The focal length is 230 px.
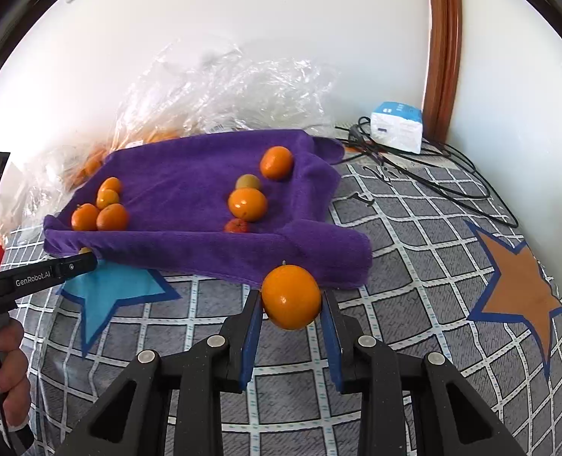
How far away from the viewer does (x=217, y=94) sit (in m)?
0.359

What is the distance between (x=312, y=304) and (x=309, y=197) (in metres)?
0.105

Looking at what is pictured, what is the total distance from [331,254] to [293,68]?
0.308 m

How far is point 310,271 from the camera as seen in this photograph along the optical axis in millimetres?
159

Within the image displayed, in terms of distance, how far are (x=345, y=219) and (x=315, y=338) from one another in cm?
11.7

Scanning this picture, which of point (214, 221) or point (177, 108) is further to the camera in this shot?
point (177, 108)

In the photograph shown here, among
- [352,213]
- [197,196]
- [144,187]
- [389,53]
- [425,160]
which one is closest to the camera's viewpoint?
[352,213]

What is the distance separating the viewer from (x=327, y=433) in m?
0.090

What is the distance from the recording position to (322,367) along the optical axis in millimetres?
123

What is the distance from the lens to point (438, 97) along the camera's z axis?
37.9 centimetres

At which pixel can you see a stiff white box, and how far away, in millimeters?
[398, 126], 312 millimeters

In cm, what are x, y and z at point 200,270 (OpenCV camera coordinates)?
(-6.4, 3.3, 17.5)

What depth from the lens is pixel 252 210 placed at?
203 millimetres

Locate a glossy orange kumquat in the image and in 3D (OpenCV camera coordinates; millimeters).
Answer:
(291, 297), at (5, 32, 103)

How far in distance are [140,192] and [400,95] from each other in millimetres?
540

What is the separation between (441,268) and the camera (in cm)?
16.1

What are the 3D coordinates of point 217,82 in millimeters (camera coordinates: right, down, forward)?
(-119, -267, 355)

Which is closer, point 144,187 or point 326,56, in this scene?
point 144,187

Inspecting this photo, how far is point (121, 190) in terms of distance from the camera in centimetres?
27.6
